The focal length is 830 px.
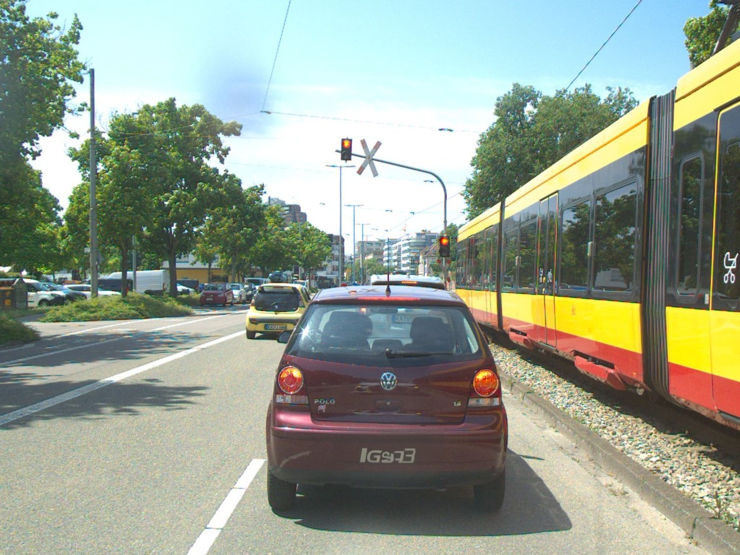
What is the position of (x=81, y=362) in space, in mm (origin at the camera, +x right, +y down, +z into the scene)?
(-5522, 1547, 15986)

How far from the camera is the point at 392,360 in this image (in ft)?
16.9

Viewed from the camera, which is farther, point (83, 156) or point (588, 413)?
point (83, 156)

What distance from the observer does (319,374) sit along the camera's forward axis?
17.0 ft

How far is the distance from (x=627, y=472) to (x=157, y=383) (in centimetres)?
779

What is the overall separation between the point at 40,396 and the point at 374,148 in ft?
67.4

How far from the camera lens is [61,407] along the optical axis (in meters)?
9.91

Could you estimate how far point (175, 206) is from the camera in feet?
161

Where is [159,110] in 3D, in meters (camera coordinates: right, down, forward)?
(-12.53, -9.45, 49.63)

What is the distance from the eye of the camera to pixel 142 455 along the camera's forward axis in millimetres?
7193

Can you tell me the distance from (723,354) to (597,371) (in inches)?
153

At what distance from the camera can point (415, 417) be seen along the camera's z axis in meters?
5.13

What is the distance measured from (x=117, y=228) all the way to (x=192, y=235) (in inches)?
468

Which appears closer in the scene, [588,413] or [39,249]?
[588,413]

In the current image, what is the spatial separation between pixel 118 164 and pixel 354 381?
36810mm

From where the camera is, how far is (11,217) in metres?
43.1

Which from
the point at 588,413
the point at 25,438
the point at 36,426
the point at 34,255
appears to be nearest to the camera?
the point at 25,438

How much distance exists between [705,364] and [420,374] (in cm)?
320

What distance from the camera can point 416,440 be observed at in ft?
16.6

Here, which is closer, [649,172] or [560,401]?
[649,172]

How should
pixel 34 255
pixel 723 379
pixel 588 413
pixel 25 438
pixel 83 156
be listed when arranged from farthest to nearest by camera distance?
pixel 34 255
pixel 83 156
pixel 588 413
pixel 25 438
pixel 723 379

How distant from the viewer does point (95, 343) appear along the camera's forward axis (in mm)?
21882

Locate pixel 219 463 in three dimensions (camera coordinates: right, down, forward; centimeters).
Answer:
(-127, 149, 700)
